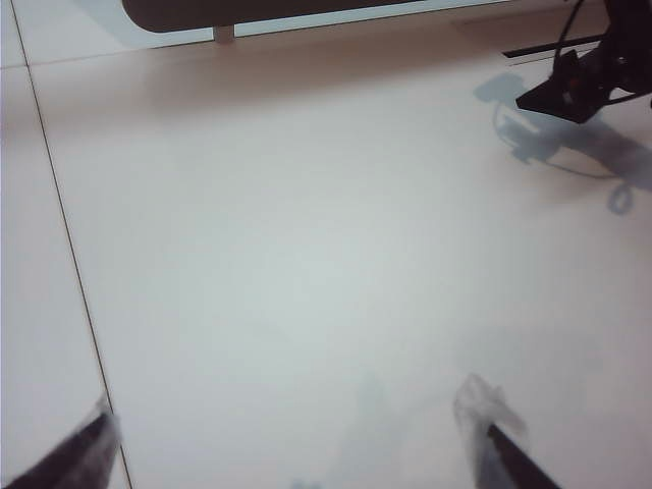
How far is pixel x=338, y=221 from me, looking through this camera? Approx. 37.1 centimeters
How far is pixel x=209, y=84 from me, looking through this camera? Approx. 47.2 centimeters
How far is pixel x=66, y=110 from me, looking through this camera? Approx. 42.0 centimeters
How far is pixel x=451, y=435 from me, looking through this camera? Approx. 27.2 centimeters
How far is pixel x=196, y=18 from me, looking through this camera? Approx. 48.7 centimeters
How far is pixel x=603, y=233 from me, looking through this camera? Approx. 39.6 centimeters
